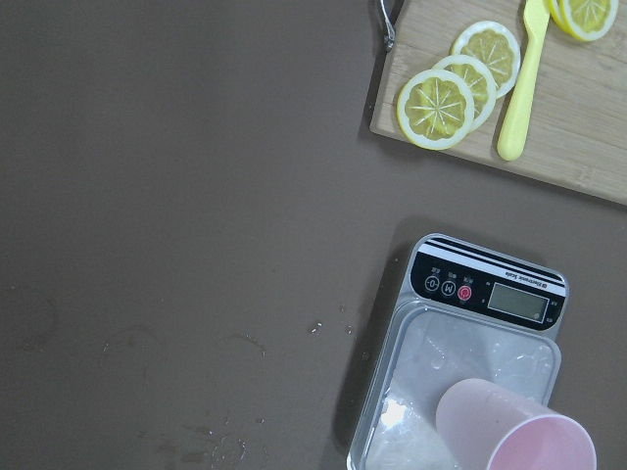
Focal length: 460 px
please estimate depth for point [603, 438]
Roughly 16.9 in

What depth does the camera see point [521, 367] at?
Roughly 14.0 in

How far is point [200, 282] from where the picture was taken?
Roughly 13.2 in

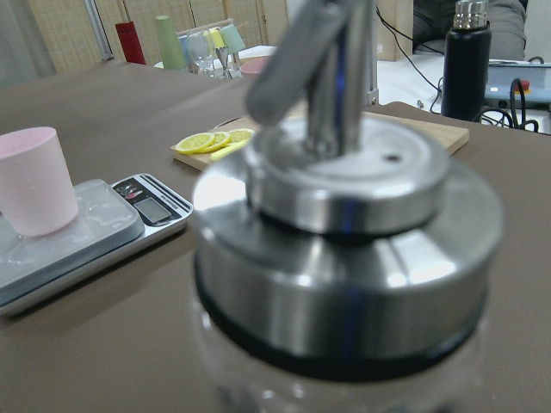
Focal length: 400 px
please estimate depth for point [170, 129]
Roughly 27.6 in

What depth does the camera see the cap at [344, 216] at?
Roughly 7.6 in

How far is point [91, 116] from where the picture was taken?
Roughly 33.3 in

